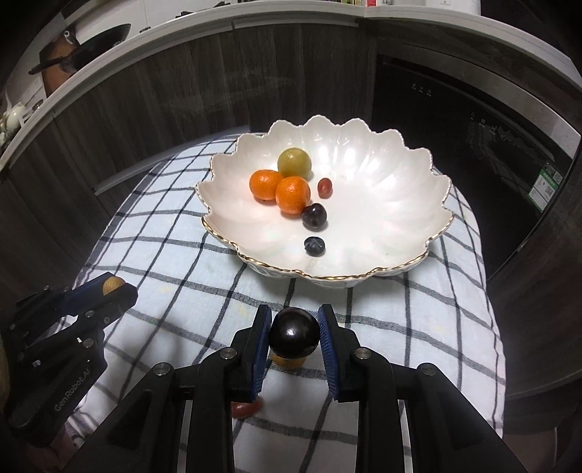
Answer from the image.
depth of the scalloped white gold-rimmed bowl: 27 cm
true width of the blueberry at column 314, row 215: 3 cm
camera proximity the blueberry at column 314, row 215 vs the glossy dark round plum at column 294, row 334: The glossy dark round plum
the scalloped white gold-rimmed bowl at column 385, row 207 to the yellow-green fruit at column 294, row 161 dist: 13 cm
depth reading for the yellow-green fruit at column 294, row 161: 28 cm
